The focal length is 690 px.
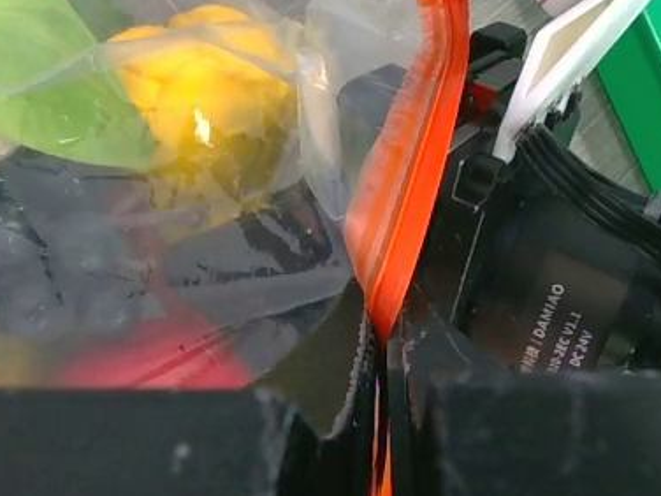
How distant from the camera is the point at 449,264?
148mm

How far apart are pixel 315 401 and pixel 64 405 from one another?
0.148 ft

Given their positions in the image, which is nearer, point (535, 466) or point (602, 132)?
point (535, 466)

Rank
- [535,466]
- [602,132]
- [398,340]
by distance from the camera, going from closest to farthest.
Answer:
1. [535,466]
2. [398,340]
3. [602,132]

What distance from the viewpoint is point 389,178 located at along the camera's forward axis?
0.133 metres

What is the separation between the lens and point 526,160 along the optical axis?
154 mm

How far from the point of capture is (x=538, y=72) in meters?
0.149

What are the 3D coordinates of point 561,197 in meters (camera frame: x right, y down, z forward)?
(0.054, -0.012, 0.156)

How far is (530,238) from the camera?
0.153m

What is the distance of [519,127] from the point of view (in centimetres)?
15.1

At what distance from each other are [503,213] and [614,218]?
0.027 m

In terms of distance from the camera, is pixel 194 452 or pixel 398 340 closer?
pixel 194 452

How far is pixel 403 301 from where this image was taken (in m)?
0.116

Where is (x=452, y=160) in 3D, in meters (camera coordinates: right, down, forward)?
(0.025, -0.018, 0.141)

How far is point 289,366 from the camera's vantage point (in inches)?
3.59

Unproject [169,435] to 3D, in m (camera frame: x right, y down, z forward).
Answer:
(-0.007, 0.009, 0.034)

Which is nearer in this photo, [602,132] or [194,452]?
[194,452]

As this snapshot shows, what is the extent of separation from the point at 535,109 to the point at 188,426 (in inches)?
5.32

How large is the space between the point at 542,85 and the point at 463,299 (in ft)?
0.169

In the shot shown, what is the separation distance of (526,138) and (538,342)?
46 mm

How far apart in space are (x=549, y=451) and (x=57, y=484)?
0.88 inches

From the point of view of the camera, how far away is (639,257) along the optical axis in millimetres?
149

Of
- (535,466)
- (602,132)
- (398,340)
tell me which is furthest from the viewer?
(602,132)
